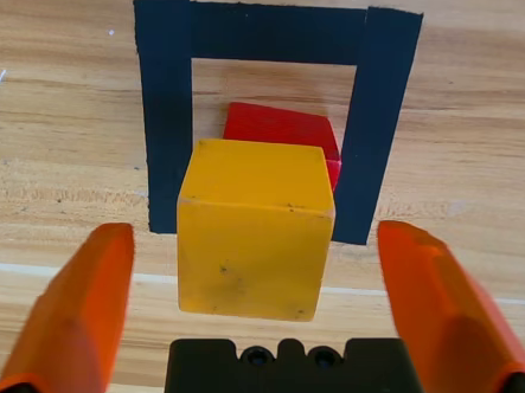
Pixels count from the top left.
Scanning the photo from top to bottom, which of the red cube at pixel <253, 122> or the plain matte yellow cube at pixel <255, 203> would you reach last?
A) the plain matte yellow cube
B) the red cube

A

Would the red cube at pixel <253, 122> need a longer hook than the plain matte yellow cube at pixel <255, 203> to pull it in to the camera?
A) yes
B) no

A

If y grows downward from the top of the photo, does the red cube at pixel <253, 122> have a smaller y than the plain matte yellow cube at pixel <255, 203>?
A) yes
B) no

A

